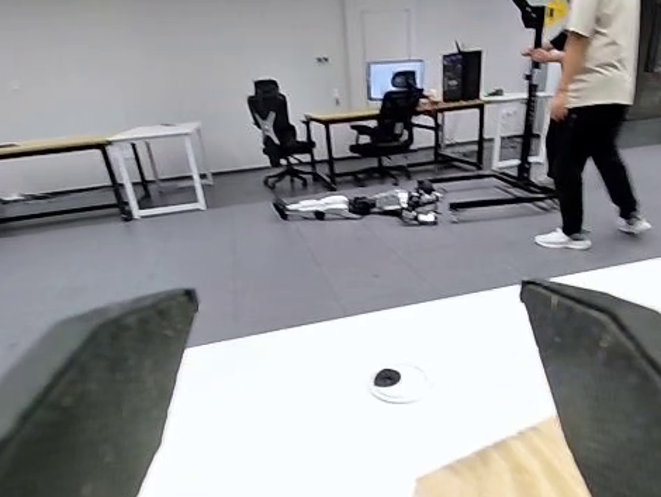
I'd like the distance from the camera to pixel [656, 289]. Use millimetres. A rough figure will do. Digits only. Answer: 528
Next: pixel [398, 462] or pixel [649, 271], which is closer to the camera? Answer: pixel [398, 462]
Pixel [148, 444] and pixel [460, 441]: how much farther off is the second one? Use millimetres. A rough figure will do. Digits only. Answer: 265
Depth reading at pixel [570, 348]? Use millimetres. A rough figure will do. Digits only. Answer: 78
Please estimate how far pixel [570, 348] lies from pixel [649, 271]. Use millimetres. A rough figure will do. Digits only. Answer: 626
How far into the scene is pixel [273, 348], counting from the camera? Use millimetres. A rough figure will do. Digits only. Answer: 466
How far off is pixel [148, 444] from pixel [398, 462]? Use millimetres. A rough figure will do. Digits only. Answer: 296
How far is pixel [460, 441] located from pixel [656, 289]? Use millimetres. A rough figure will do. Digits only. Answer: 367
